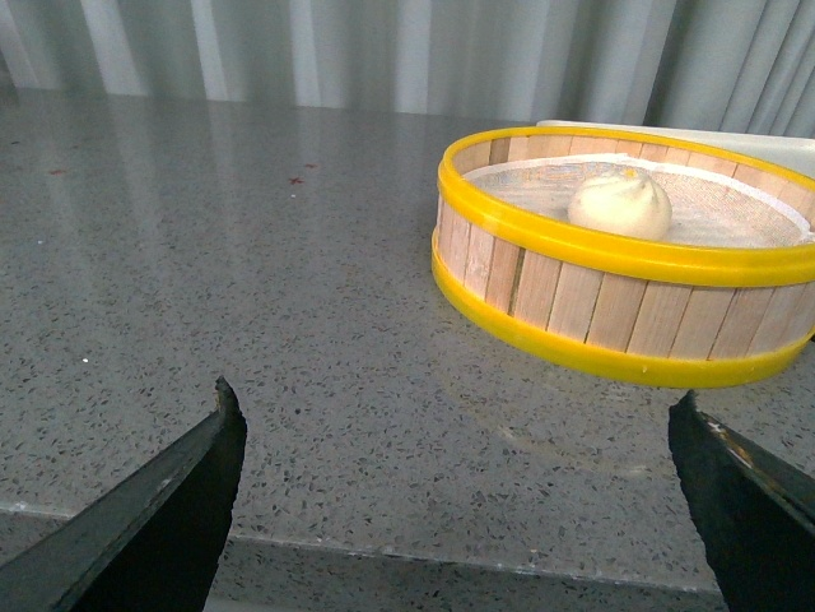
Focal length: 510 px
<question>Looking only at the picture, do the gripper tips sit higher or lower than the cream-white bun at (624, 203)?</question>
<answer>Lower.</answer>
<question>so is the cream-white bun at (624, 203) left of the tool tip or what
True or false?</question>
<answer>False.</answer>
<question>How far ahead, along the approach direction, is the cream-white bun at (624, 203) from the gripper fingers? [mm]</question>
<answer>~194 mm.</answer>
